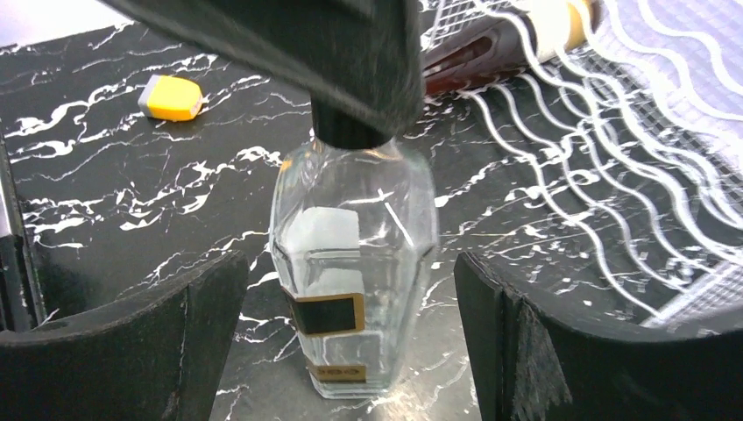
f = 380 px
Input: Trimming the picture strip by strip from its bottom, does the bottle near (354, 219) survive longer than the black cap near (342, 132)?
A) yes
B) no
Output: B
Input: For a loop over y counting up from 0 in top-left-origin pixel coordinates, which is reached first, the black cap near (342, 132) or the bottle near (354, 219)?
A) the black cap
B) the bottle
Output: A
